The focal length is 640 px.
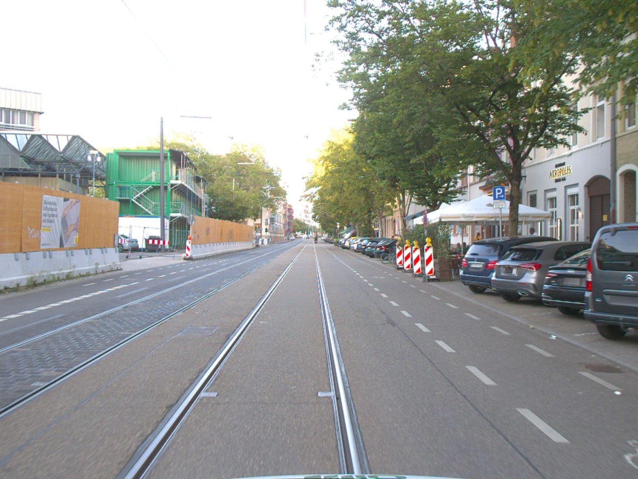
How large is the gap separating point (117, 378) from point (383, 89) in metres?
14.3

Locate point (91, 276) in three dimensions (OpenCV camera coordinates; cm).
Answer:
(-892, 138, 2532)

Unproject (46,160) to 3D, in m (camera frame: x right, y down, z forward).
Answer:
(-24.17, -6.69, 57.02)

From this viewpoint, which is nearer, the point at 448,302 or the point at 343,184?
the point at 448,302

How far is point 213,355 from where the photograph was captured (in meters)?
8.39

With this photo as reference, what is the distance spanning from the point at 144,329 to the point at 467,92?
1146cm

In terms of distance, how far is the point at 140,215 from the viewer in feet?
189

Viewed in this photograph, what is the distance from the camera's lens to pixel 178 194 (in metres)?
64.1

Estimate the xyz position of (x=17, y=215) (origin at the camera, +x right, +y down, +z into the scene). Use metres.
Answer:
(-9.16, -0.69, 19.57)

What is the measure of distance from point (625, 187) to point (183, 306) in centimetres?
1642

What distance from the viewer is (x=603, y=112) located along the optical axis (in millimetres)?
24818

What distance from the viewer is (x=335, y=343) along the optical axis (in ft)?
30.5

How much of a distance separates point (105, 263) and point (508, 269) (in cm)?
1867

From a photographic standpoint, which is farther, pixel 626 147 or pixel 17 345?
pixel 626 147

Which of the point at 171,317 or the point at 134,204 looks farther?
the point at 134,204

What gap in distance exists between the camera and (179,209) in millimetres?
58049

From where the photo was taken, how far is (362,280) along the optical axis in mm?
22956

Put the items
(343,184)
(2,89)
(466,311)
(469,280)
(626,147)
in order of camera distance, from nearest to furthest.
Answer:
1. (466,311)
2. (469,280)
3. (626,147)
4. (343,184)
5. (2,89)

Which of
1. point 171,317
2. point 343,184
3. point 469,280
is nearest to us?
point 171,317

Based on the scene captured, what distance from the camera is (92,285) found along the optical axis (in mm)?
21195

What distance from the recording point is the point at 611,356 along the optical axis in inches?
355

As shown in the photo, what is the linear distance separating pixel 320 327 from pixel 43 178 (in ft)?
173

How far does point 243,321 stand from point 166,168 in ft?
167
